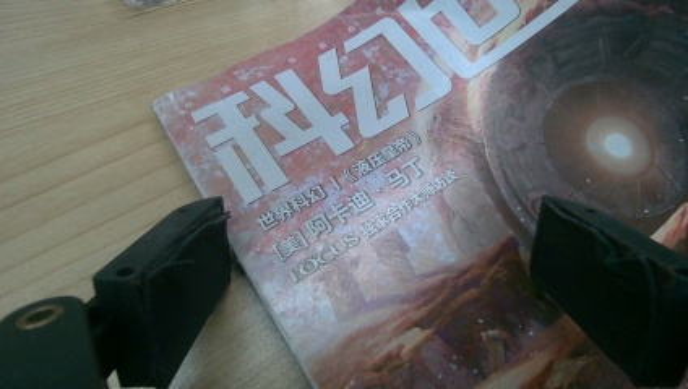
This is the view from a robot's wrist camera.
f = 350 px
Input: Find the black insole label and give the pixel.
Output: I can't answer that: there isn't a black insole label in the photo.
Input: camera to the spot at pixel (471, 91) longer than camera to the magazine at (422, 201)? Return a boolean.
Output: true
